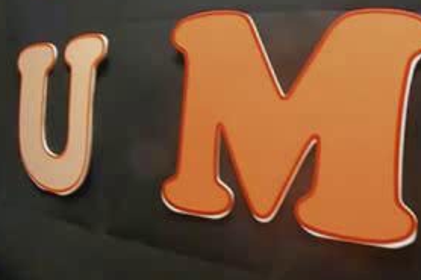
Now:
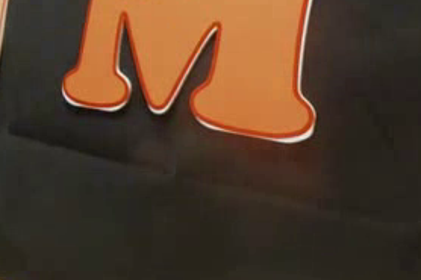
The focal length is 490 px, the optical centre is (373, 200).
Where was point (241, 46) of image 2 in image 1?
[341, 157]
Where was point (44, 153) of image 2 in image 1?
[146, 251]
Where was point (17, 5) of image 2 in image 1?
[102, 106]
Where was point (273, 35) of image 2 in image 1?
[371, 145]
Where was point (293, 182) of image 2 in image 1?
out of view
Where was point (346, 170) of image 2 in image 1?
out of view
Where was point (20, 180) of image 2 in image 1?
[121, 275]
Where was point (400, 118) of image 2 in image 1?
out of view
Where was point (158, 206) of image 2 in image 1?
out of view
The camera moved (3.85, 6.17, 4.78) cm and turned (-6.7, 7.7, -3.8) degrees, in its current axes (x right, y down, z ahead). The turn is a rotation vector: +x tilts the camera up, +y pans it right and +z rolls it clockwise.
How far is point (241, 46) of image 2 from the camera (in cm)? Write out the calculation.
In image 1: (341, 157)
Lens distortion: too large to triangulate
Depth by eye ≈ 49.5 cm
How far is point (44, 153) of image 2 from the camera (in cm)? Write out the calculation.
In image 1: (146, 251)
Lens distortion: too large to triangulate
Depth by eye ≈ 59.3 cm
